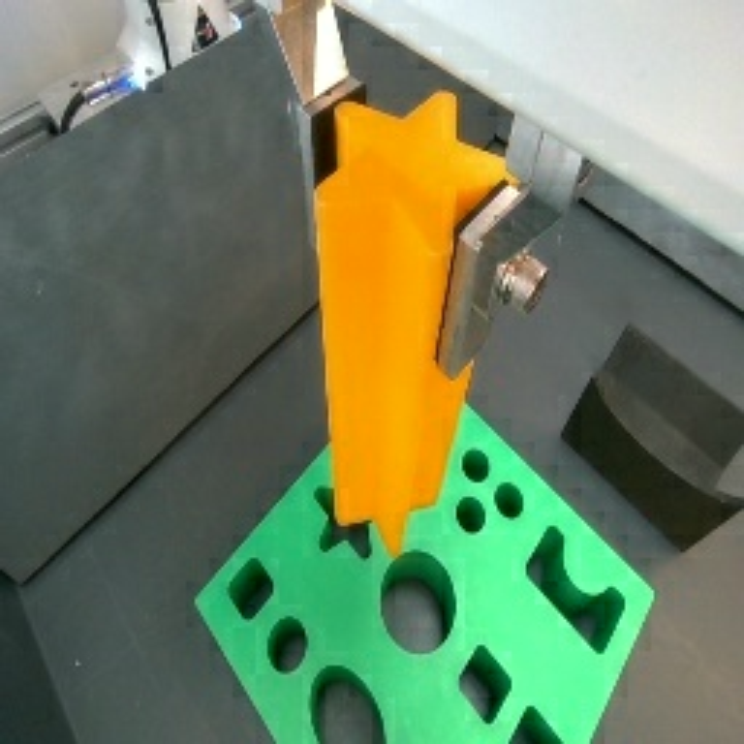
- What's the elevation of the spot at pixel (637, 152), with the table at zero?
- 332 mm
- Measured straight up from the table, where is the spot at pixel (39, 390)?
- 71 mm
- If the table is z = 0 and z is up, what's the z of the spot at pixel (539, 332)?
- 0 mm
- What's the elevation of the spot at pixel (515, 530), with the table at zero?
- 50 mm
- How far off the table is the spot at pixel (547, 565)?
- 19 mm
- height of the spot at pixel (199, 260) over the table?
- 76 mm
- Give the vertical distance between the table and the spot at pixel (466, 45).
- 333 mm
